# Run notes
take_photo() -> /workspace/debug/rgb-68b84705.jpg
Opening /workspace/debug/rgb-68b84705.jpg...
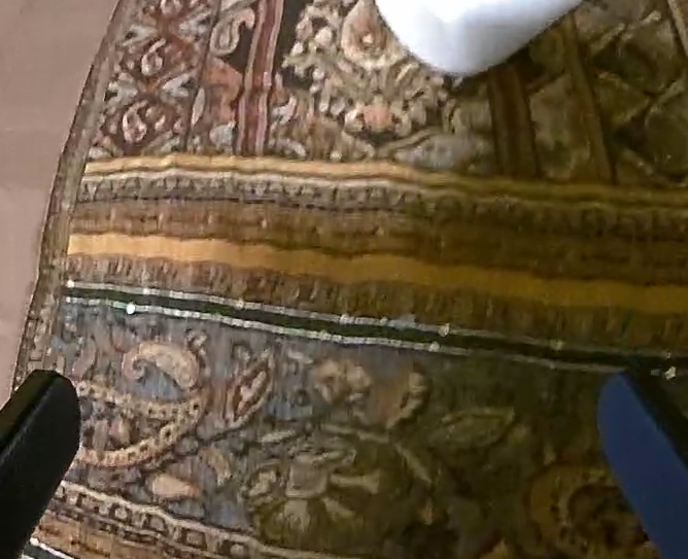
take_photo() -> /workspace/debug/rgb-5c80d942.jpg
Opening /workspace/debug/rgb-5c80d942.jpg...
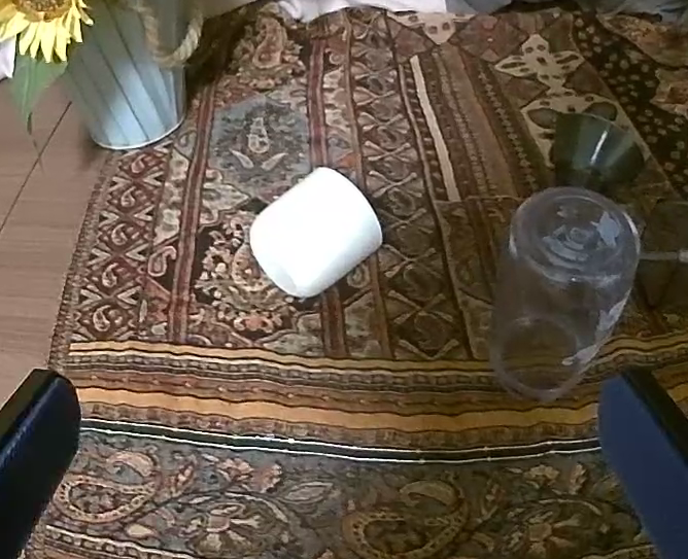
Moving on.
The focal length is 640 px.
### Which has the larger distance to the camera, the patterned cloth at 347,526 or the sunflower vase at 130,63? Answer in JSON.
{"value": "sunflower vase"}

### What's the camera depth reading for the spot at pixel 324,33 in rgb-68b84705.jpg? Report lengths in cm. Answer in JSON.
{"value_cm": 26.1}

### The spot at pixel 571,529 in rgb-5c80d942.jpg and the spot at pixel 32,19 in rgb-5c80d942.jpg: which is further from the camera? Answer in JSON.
{"value": "spot at pixel 32,19 in rgb-5c80d942.jpg"}

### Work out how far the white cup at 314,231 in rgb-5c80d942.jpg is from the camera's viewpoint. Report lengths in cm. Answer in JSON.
{"value_cm": 38.8}

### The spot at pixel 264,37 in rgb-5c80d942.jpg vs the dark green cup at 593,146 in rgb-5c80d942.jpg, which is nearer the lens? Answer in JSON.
{"value": "dark green cup at 593,146 in rgb-5c80d942.jpg"}

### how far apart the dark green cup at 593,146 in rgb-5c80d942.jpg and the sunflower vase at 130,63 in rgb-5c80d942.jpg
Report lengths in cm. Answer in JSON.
{"value_cm": 36.1}

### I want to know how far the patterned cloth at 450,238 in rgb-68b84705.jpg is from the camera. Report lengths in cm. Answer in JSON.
{"value_cm": 21.2}

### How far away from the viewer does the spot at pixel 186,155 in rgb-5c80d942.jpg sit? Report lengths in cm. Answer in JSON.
{"value_cm": 52.2}

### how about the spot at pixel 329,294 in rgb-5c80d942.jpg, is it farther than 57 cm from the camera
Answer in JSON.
{"value": false}

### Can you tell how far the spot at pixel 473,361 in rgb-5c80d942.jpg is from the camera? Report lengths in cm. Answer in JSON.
{"value_cm": 38.5}

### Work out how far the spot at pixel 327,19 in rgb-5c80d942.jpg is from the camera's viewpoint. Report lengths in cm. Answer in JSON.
{"value_cm": 62.9}

